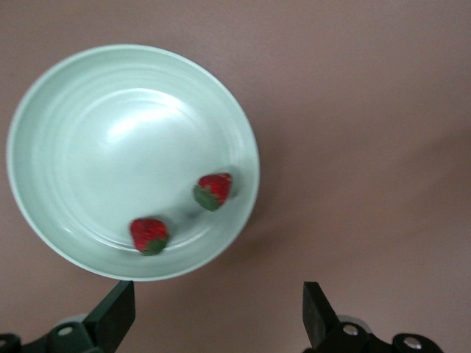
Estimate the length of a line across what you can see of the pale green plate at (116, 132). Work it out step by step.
Real size ≈ 19.7 cm
Edges: (7, 162), (258, 162)
Apparent size = 258 − 7 = 251 px
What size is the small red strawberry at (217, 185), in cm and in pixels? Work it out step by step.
Real size ≈ 3.8 cm
Edges: (199, 203), (229, 174)
Apparent size = √((229 − 199)² + (203 − 174)²) = 42 px
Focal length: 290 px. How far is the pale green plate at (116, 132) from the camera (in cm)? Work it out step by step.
Distance = focal length × real size / apparent size = 290 × 19.7 / 251 = 22.8 cm
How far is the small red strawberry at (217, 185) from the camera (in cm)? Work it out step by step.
Distance = focal length × real size / apparent size = 290 × 3.8 / 42 = 26.2 cm
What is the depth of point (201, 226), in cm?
26.9
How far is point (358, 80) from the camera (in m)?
0.27
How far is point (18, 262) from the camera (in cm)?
26.1
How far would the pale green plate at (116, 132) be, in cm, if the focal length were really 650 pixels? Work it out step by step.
Distance = focal length × real size / apparent size = 650 × 19.7 / 251 = 51.0 cm
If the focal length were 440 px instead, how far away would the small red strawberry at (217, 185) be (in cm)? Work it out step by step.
Distance = focal length × real size / apparent size = 440 × 3.8 / 42 = 39.8 cm
